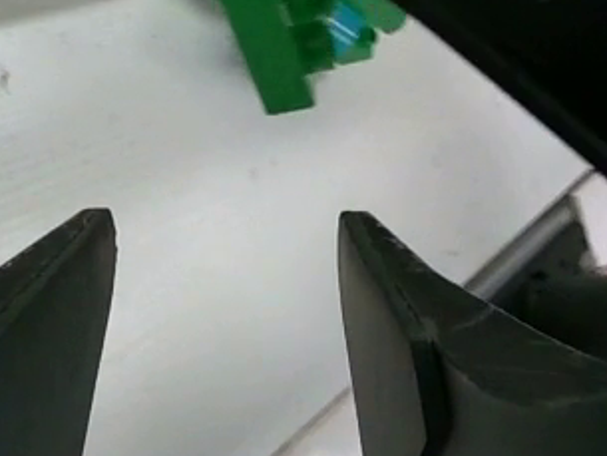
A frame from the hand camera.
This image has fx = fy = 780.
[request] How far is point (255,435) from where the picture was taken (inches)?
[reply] about 13.3 in
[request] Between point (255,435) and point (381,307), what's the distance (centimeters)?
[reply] about 24.4 cm
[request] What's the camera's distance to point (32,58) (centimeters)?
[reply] about 26.3 cm
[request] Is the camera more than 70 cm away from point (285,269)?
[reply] no
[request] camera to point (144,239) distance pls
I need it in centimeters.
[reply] about 29.7 cm
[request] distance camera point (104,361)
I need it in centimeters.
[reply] about 28.3 cm
